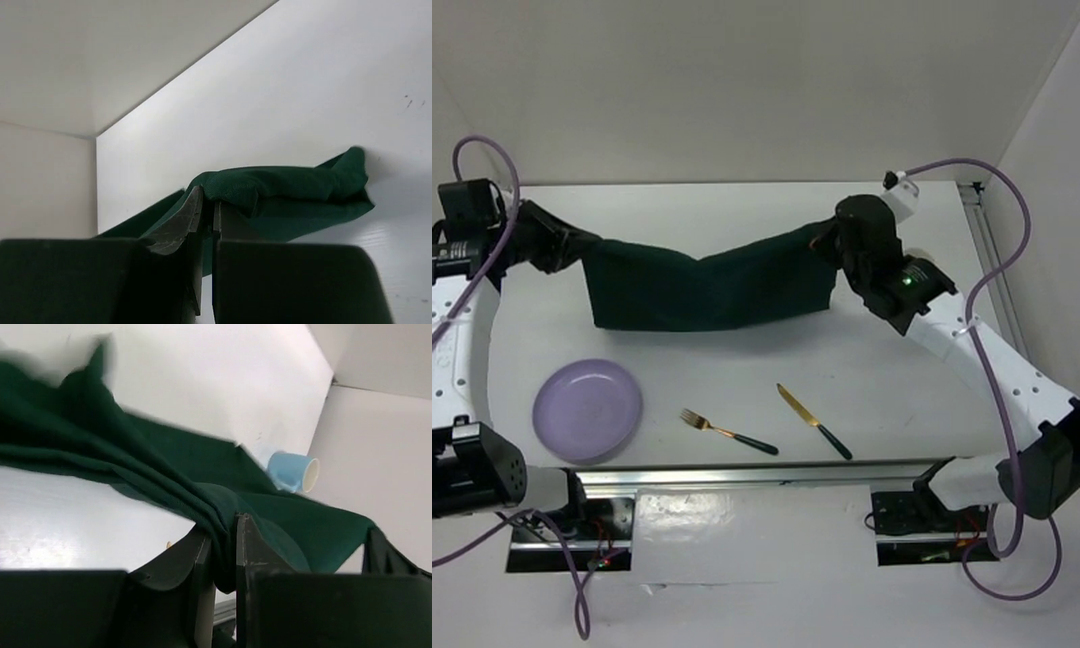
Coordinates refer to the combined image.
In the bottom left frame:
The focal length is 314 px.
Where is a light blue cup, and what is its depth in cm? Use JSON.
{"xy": [293, 471], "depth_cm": 71.5}
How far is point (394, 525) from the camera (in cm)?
86.0
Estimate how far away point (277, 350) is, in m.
0.66
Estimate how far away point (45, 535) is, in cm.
36.7
